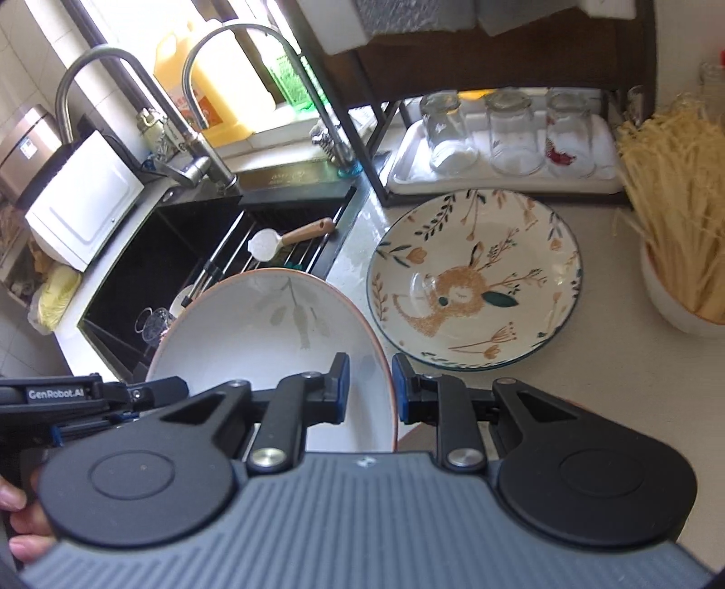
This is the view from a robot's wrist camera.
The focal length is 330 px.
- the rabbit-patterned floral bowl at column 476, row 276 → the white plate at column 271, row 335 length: 18.0 cm.
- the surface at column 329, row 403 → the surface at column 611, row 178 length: 33.3 cm.
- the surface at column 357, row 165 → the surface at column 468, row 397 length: 42.1 cm.
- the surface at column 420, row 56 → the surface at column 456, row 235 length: 20.3 cm.
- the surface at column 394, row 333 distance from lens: 25.8 cm.
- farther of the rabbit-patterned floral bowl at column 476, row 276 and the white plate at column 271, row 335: The rabbit-patterned floral bowl.
